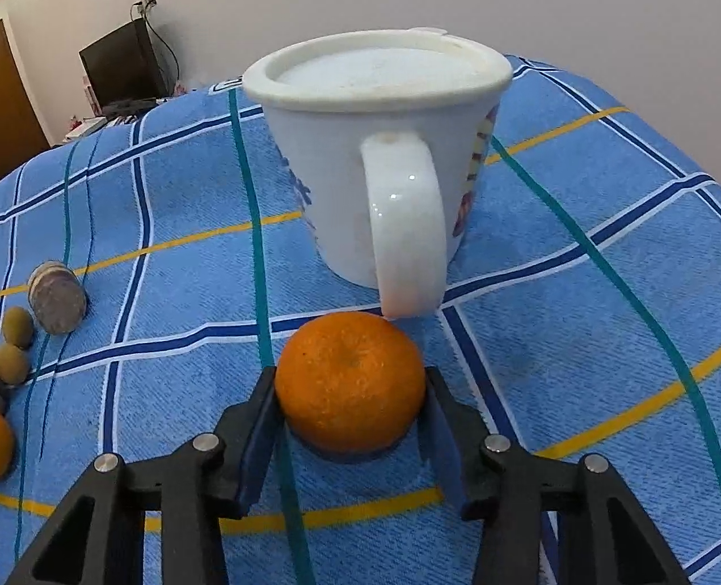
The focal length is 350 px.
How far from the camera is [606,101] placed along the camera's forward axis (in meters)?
0.167

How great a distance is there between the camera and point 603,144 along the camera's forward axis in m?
0.150

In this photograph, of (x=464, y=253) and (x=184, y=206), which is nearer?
(x=464, y=253)

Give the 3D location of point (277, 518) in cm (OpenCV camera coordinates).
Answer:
(-2.6, 7.3, 9.3)

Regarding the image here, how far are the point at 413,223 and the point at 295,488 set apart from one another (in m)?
0.091

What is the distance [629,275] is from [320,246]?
0.140m

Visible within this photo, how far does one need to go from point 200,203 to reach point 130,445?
15.0 centimetres

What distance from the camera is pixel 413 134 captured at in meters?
0.088

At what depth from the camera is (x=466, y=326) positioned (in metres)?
0.140

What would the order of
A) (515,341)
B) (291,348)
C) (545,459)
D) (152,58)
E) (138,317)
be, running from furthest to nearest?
1. (152,58)
2. (138,317)
3. (515,341)
4. (291,348)
5. (545,459)

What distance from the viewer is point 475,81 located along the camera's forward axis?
0.271 ft

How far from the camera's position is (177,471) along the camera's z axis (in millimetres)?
62

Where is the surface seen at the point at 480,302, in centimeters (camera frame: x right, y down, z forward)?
(5.2, 0.4, 14.4)

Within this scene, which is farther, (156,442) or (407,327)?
(407,327)

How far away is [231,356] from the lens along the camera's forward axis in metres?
0.132

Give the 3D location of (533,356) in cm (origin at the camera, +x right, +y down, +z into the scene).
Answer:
(6.9, 2.5, 12.5)

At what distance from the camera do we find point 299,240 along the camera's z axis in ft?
0.594

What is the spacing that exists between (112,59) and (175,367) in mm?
1979

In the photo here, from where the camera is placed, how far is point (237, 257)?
175mm

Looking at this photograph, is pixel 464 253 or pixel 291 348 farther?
pixel 464 253

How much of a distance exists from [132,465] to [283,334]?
0.083 meters

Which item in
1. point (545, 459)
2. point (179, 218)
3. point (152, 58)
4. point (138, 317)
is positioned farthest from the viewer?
point (152, 58)

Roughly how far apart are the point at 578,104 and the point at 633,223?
10.1 centimetres
